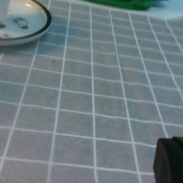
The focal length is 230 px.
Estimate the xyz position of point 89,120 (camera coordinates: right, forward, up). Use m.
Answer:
(-0.003, 0.304, -0.039)

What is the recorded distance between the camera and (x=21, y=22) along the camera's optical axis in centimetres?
44.2

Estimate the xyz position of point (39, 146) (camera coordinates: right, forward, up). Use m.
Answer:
(-0.059, 0.260, -0.063)

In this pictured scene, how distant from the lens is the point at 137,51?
46.1 cm

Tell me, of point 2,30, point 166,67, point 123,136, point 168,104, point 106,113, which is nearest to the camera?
point 123,136

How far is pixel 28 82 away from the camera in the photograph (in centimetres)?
33.3

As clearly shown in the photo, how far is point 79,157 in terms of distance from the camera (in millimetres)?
260

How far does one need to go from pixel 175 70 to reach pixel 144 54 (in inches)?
2.65

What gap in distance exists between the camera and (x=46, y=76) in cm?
35.2

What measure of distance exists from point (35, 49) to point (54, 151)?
206mm

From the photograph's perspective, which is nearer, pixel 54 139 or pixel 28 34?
pixel 54 139

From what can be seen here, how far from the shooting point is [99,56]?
1.383 ft

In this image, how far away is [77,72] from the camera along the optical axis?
1.227 ft

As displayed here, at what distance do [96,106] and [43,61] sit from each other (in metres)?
0.122

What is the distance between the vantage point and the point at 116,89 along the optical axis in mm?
363

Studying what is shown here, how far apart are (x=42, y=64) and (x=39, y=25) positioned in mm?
108

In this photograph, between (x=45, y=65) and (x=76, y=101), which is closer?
(x=76, y=101)

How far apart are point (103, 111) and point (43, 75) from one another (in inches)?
4.22

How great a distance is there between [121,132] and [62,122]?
78 millimetres

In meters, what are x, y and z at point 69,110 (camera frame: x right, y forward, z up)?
(-0.030, 0.310, -0.026)

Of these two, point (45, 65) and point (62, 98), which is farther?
point (45, 65)

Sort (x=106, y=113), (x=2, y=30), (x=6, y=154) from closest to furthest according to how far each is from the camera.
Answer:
1. (x=6, y=154)
2. (x=106, y=113)
3. (x=2, y=30)

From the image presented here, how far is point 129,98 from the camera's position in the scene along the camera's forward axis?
1.160ft
